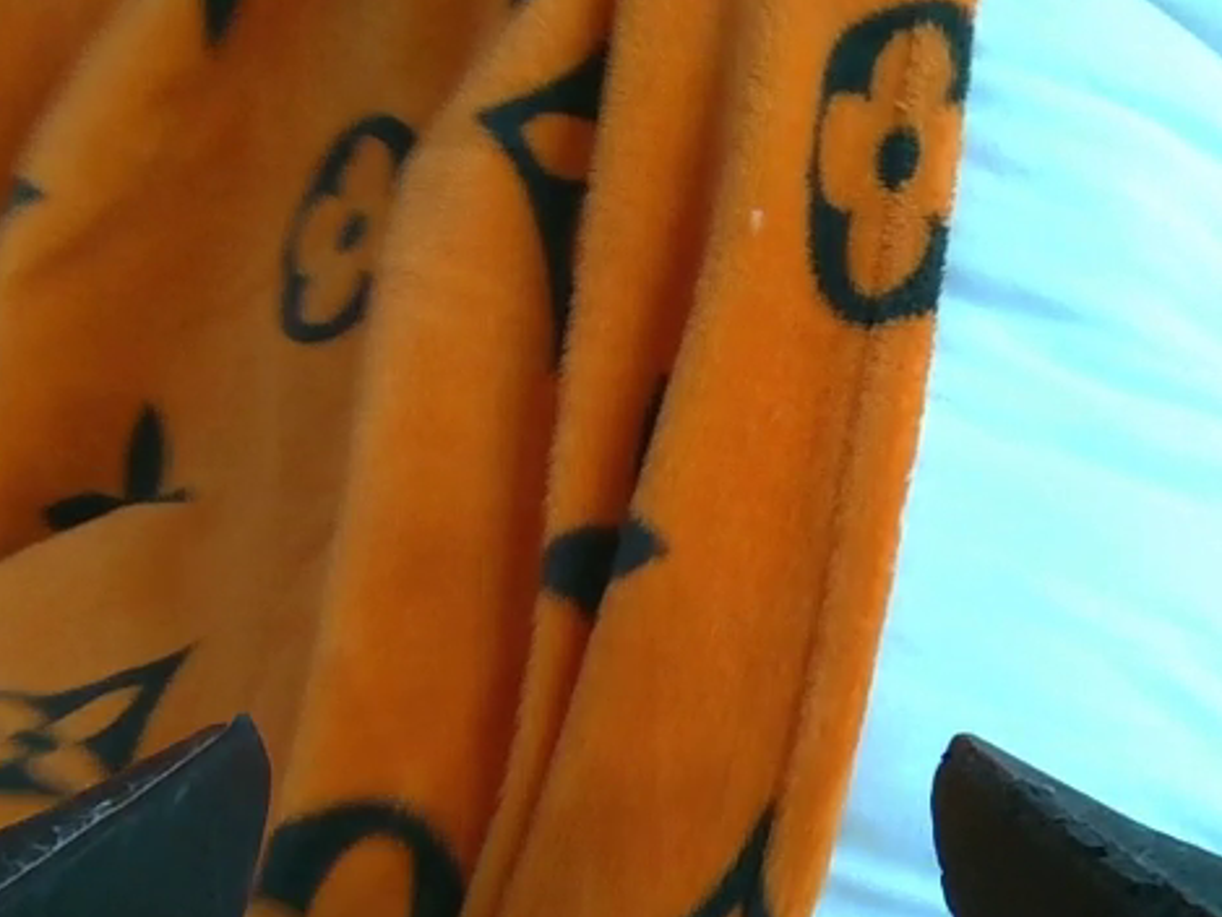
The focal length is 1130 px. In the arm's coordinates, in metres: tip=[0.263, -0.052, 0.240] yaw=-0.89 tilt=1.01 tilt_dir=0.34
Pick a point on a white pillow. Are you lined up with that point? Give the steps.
White pillow: at (1218, 571)
Going straight down, the gripper lands at: (472, 725)
Offset right in the image ≈ 0.129 m
Offset up in the image ≈ 0.028 m
Image right, in the arm's axes = (cos(yaw), sin(yaw)) = (cos(-0.89), sin(-0.89)) = (0.629, -0.777)
Image up, in the arm's axes = (-sin(yaw), cos(yaw)) = (0.777, 0.629)
Move = offset right * image right + offset up * image up = 0.129 * (0.629, -0.777) + 0.028 * (0.777, 0.629) = (0.103, -0.083) m
Target = tip + move = (0.263, -0.052) + (0.103, -0.083) = (0.366, -0.135) m
Length of the move = sqrt(0.103^2 + (-0.083)^2) = 0.132 m
Lined up (within 0.02 m)? 0.132 >= 0.02, so no
